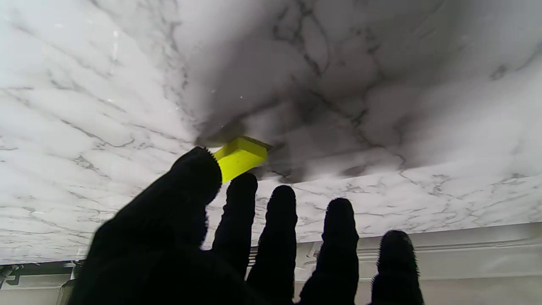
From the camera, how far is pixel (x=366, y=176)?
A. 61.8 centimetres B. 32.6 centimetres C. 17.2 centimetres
C. 17.2 centimetres
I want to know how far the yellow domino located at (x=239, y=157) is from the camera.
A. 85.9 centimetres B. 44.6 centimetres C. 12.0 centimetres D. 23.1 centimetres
C. 12.0 centimetres
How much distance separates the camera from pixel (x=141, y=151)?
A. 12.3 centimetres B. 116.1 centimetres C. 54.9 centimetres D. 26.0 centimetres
A. 12.3 centimetres
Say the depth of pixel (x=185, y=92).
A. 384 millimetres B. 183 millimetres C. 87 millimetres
C. 87 millimetres
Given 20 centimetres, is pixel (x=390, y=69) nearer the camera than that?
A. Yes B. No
A. Yes
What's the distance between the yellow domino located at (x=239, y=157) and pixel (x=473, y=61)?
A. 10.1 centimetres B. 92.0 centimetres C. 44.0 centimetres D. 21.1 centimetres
A. 10.1 centimetres
